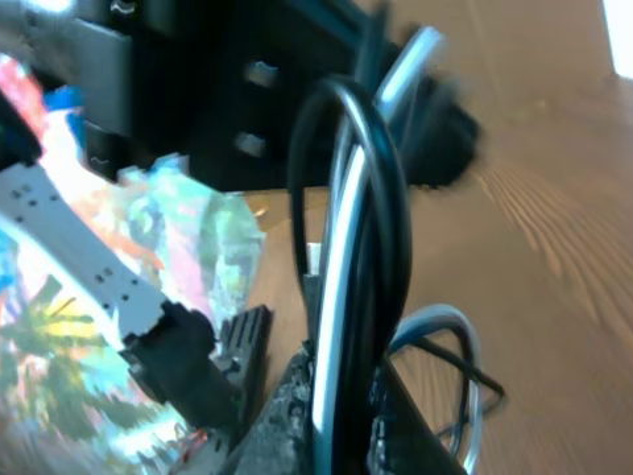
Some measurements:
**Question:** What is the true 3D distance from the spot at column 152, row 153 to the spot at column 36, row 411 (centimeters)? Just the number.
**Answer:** 156.4

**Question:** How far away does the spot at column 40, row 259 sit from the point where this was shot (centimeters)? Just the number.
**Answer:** 40.4

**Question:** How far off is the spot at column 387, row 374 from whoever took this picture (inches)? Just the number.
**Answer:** 3.0

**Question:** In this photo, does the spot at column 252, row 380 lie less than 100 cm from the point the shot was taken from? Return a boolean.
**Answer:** True

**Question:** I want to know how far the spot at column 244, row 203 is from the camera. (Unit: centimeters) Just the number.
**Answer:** 101.3

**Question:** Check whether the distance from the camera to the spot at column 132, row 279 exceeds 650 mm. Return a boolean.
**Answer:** False

